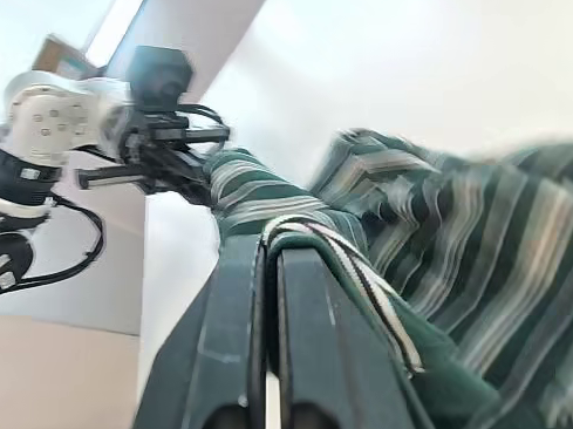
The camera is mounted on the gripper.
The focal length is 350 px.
the point at 67,137 or the point at 482,283 in front - the point at 482,283
the point at 455,197 or the point at 172,102 in front - the point at 455,197
the point at 227,328 or the point at 386,148 in front - the point at 227,328
estimated depth of the point at 9,99 - 29 cm
the point at 67,137–the point at 227,328 distance - 32 cm
